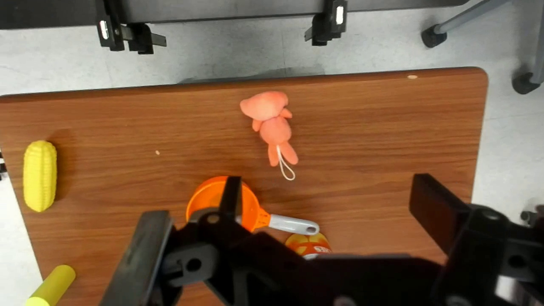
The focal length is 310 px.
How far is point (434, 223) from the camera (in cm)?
13.9
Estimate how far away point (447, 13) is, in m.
1.03
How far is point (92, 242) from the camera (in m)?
0.42
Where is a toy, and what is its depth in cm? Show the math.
Position in the image: (263, 107)
Endpoints: (259, 94), (294, 164)
Size in the image = √((294 − 259)² + (164 − 94)²) = 78 px
Physical size ≈ 8.7 cm
Distance = focal length × physical size / size in the image = 310 × 8.7 / 78 = 34.6 cm
